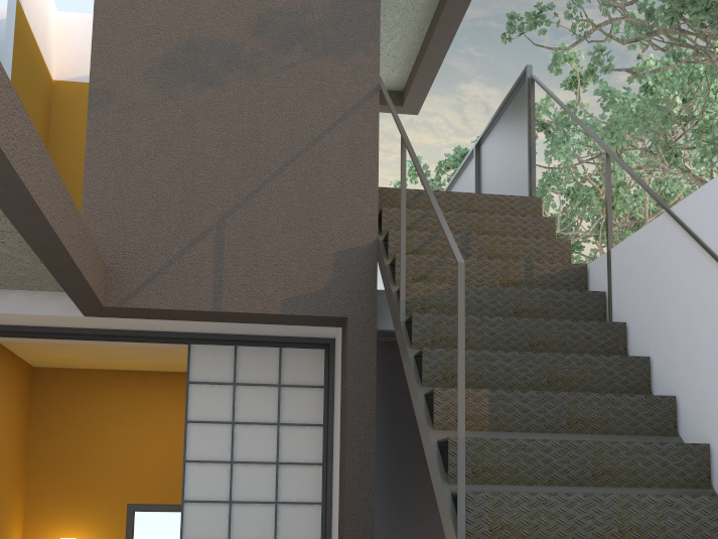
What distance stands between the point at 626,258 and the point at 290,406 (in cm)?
244

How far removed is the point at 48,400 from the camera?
8282mm

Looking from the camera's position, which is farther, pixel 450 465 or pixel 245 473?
pixel 245 473

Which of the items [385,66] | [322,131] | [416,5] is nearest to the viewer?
[322,131]

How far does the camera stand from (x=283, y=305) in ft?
17.3

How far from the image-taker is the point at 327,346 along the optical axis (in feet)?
19.7

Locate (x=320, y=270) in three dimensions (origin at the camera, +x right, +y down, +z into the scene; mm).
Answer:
(-229, 9, 5362)

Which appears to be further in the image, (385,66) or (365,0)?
(385,66)

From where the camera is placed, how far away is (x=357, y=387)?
205 inches

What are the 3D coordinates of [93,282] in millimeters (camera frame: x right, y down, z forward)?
(-1414, 72, 4759)

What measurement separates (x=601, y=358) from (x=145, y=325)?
2900mm

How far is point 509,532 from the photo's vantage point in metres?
3.17

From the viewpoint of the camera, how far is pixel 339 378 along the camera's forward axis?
18.3 ft

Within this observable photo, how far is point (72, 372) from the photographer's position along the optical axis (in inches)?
330

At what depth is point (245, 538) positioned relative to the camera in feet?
18.5

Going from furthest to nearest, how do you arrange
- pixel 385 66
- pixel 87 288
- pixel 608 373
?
pixel 385 66 > pixel 87 288 > pixel 608 373

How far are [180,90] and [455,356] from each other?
101 inches

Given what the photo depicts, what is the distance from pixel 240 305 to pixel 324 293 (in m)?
0.51

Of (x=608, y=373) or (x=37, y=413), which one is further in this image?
(x=37, y=413)

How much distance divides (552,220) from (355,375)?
1607mm

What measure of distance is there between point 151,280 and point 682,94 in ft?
21.4

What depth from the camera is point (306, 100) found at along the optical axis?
5.63 meters

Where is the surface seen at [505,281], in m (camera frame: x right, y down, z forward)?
(0.82, 0.07, 5.00)
